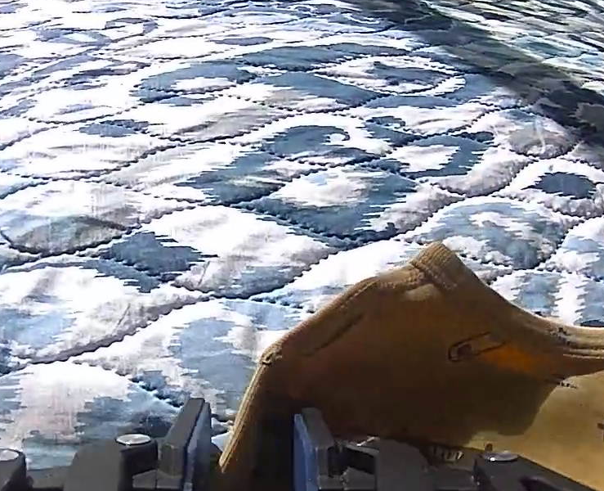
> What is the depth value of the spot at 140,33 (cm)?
38 cm.
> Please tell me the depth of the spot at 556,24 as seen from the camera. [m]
0.53 m.
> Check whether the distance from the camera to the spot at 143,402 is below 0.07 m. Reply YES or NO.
NO.
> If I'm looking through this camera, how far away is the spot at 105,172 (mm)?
245 mm.
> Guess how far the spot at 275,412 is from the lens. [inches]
6 in.
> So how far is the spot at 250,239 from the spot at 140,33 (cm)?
23 cm.
